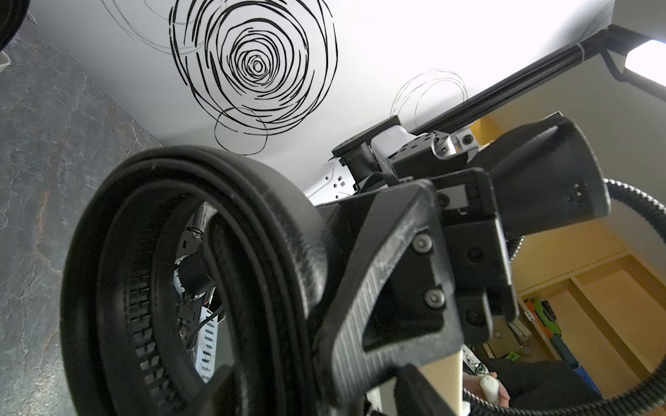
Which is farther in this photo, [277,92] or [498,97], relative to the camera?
[498,97]

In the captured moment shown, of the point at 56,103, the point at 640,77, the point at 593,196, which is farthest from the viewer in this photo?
the point at 640,77

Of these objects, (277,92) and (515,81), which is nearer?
(277,92)

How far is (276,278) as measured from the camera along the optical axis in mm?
79

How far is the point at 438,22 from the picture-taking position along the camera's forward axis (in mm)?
597

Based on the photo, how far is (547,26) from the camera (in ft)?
2.15

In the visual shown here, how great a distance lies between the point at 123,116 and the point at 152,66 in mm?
106

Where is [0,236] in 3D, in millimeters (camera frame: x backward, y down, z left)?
(-279, 28, 343)

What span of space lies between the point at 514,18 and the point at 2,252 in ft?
2.92

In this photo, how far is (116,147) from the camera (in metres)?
0.46

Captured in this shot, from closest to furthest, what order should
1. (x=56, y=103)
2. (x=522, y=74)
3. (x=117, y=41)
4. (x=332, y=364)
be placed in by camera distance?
1. (x=332, y=364)
2. (x=56, y=103)
3. (x=117, y=41)
4. (x=522, y=74)

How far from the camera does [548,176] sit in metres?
0.20

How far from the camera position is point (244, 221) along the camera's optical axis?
3.23 inches

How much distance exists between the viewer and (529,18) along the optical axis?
0.63 m

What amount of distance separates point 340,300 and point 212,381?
0.135 feet

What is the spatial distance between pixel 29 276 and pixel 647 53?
1029 millimetres

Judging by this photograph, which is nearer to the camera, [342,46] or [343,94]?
[342,46]

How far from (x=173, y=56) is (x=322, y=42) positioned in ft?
0.93

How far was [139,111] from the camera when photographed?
0.58 metres

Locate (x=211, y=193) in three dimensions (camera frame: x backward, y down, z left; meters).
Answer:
(-0.089, -0.004, 0.038)

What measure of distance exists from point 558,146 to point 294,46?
19.67 inches

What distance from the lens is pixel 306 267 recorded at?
0.08 m

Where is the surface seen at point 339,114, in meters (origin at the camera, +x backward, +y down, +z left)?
(-0.687, -0.204, -0.011)
